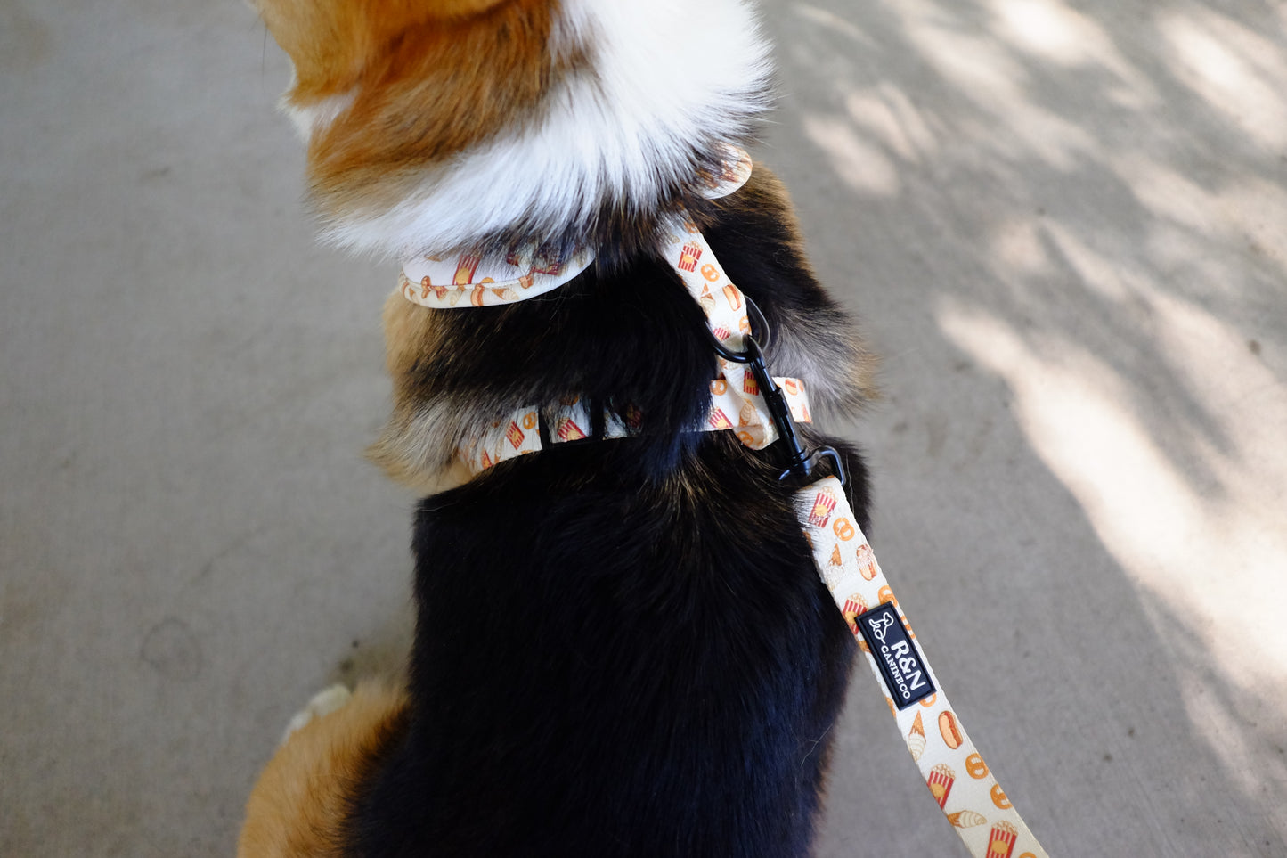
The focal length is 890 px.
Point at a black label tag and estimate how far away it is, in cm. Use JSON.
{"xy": [896, 656], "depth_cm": 33.8}
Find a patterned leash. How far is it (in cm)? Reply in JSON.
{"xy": [908, 681], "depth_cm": 33.7}
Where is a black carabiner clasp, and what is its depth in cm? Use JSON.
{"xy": [775, 399], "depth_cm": 35.0}
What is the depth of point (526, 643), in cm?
33.5
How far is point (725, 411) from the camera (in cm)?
36.0
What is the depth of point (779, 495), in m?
0.361
